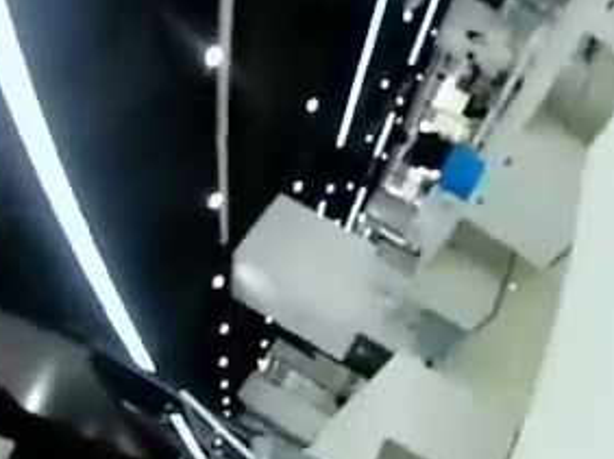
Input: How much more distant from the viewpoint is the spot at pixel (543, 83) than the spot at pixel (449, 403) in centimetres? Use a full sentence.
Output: The additional distance from the camera to the spot at pixel (543, 83), beyond the spot at pixel (449, 403), is 33 cm.
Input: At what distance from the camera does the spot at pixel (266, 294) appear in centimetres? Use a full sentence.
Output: The camera is separated from the spot at pixel (266, 294) by 481 cm.
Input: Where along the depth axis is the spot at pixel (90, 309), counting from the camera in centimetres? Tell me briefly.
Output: The spot at pixel (90, 309) sits 310 cm from the camera.
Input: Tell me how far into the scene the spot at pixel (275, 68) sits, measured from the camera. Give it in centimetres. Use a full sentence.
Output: The spot at pixel (275, 68) appears at a camera distance of 390 cm.
